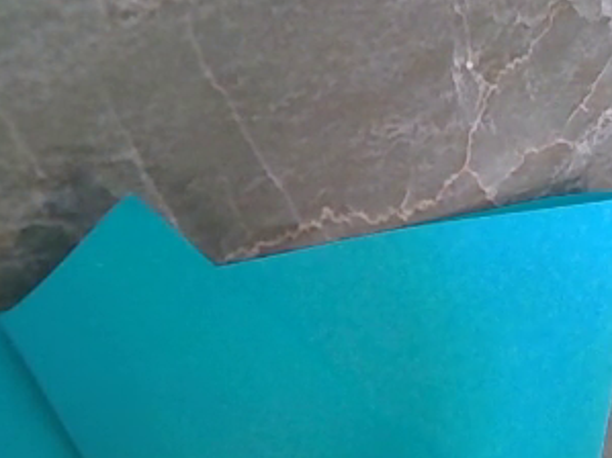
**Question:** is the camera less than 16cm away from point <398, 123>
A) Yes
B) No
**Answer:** A) Yes

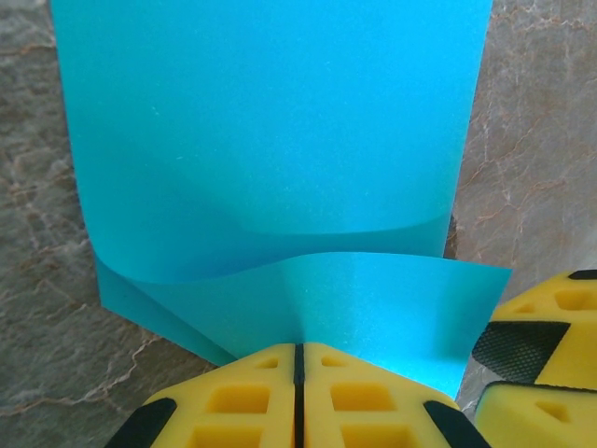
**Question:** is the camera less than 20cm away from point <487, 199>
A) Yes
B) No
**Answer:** A) Yes

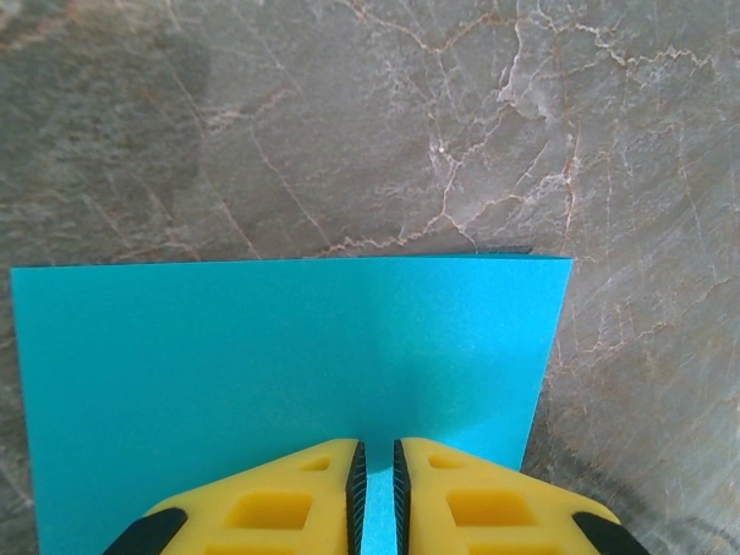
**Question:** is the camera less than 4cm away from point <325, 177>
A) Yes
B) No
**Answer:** B) No

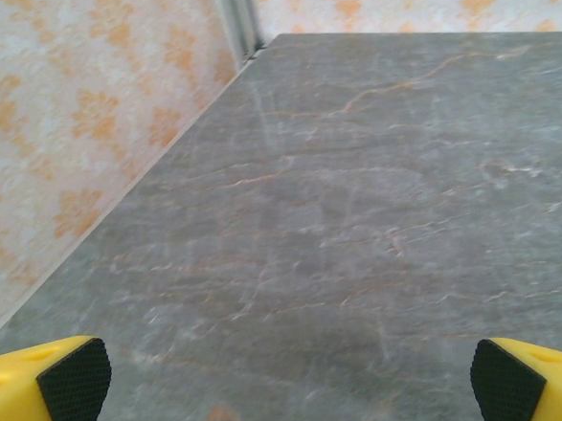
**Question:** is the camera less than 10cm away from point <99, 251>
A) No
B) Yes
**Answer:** A) No

